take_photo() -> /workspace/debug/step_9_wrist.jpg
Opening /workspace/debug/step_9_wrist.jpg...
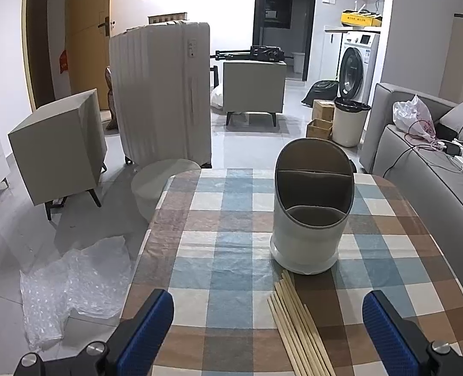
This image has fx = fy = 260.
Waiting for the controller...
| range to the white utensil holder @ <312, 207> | 35cm |
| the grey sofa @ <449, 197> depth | 61cm |
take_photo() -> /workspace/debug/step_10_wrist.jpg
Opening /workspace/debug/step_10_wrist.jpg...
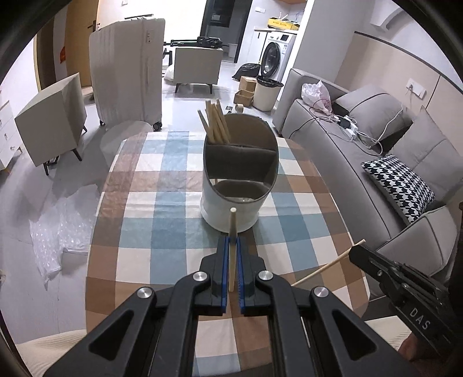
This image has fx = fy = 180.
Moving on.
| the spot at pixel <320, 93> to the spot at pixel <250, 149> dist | 96cm |
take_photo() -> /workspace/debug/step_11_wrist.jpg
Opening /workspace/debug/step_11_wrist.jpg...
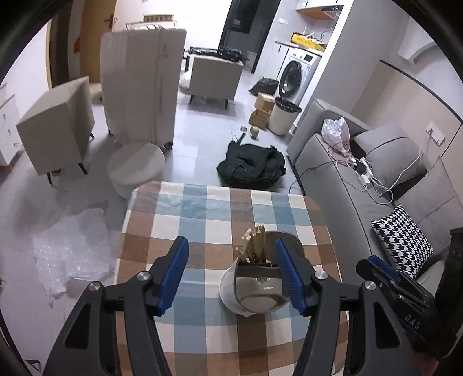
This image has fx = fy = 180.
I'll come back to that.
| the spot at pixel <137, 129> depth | 75cm |
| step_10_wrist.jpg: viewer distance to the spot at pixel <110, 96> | 68cm |
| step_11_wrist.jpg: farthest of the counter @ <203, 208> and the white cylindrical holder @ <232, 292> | the counter |
